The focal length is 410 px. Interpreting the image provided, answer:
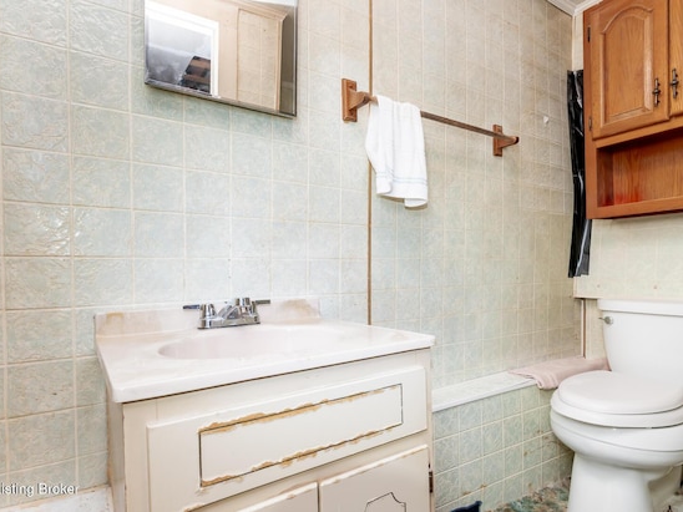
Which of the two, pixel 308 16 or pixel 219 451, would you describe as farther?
pixel 308 16

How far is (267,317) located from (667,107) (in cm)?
168

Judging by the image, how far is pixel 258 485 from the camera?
654mm

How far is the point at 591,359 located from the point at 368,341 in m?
1.62

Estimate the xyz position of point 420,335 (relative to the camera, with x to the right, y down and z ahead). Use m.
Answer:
(0.18, 0.18, 0.91)

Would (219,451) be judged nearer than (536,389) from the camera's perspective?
Yes

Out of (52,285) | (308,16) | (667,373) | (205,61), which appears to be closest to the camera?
(52,285)

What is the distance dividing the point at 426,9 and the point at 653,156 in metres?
1.19

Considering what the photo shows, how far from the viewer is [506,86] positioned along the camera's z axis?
1800mm

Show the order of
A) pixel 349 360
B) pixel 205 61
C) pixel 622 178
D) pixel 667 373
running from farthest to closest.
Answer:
pixel 622 178
pixel 667 373
pixel 205 61
pixel 349 360

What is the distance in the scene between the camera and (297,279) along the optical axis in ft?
4.04

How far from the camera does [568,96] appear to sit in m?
2.03

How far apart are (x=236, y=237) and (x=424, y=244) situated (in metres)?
0.73

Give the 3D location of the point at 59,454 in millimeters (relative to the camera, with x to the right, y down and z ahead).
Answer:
(-625, 439, 900)

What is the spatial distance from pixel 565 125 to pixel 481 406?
1472 millimetres

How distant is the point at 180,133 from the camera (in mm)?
1049

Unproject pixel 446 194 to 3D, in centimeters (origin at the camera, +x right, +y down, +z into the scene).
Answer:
(41, -24, 159)

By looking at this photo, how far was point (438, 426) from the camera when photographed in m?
1.34

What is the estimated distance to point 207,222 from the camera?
108 centimetres

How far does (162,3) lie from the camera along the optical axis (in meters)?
1.00

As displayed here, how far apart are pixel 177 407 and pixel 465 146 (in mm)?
1456

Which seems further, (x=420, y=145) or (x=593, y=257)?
(x=593, y=257)

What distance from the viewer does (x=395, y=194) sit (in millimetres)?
1333
